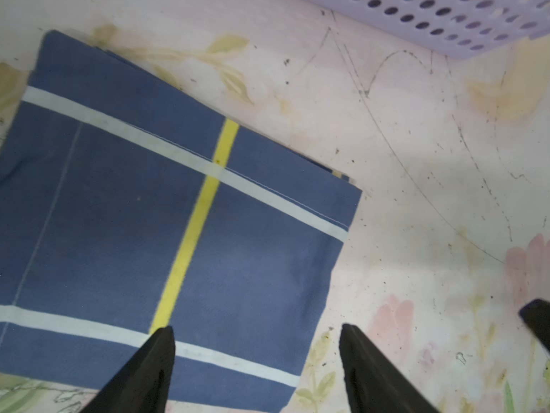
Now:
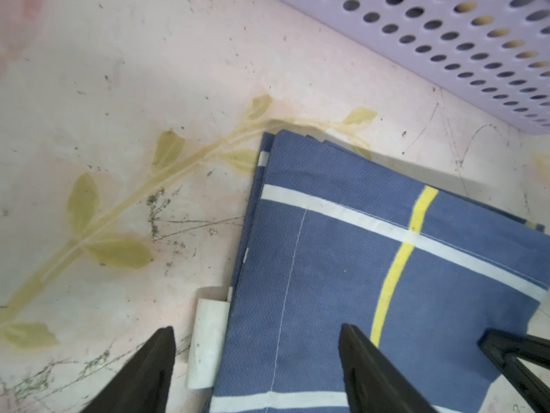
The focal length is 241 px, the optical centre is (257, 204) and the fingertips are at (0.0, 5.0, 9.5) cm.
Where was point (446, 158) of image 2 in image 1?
[346, 88]
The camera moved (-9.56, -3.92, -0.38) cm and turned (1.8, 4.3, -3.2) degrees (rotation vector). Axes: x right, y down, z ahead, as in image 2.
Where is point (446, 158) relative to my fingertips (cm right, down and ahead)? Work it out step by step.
Same point in image 1: (346, 88)
Lens distortion: small
With the camera's turn undone = (346, 88) rotated by (-1.8, -4.3, 3.2) degrees = (331, 104)
Disparity in x = 331 - 446 = -115 px
Pixels from centre = 331 - 257 = 74 px
Depth = (focal length * move right - pixels from centre * move ahead) / disparity = (241 * (-9.56) - 74 * (-0.38)) / (-115) = (-2303.96 - (-28.12)) / (-115) = -2275.84 / (-115) = 19.8 cm
Right of the camera ~ 15.6 cm
Down from the camera ~ -3.5 cm
Offset = (right, down, depth) - fingertips = (15.6, -3.5, 19.8) - (0.0, 5.0, 9.5) = (15.6, -8.5, 10.3) cm
Between the fingers? no
